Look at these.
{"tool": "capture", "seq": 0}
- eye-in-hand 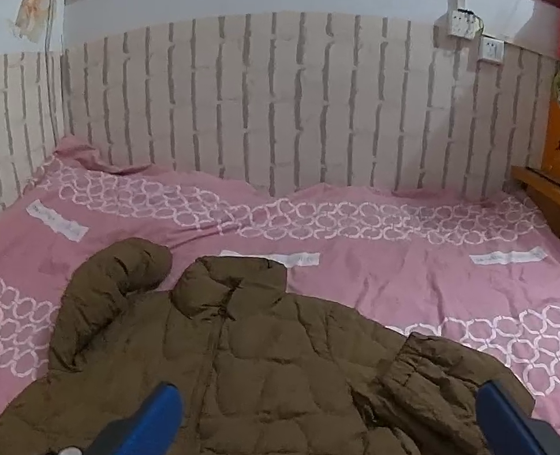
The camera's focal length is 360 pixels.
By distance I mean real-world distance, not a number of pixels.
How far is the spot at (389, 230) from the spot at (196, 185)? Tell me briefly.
Around 53.0 centimeters, point to point.

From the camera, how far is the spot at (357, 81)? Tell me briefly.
94.7 centimeters, roughly.

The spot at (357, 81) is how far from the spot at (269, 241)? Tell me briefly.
About 53.2 centimeters apart.

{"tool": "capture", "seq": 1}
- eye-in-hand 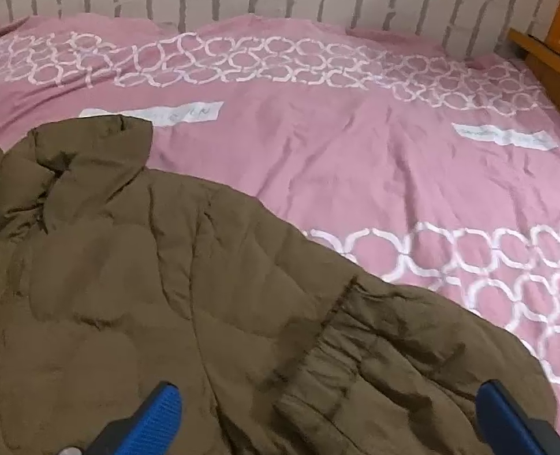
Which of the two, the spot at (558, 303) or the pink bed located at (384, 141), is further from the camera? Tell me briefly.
The pink bed located at (384, 141), by depth.

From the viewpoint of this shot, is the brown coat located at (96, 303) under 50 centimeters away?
yes

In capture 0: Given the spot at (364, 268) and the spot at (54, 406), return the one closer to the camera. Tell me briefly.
Going with the spot at (54, 406).

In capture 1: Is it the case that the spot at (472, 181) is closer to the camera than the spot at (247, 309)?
no

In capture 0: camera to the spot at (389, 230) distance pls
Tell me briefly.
Close to 84.2 centimeters.

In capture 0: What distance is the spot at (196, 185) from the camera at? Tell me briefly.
Approximately 96.5 centimeters.

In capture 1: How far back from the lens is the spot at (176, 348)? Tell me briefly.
It's about 20.3 centimeters away.

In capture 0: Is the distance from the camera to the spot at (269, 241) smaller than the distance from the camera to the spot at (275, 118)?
yes

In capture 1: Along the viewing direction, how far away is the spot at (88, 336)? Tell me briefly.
I'd estimate 20.0 centimeters.

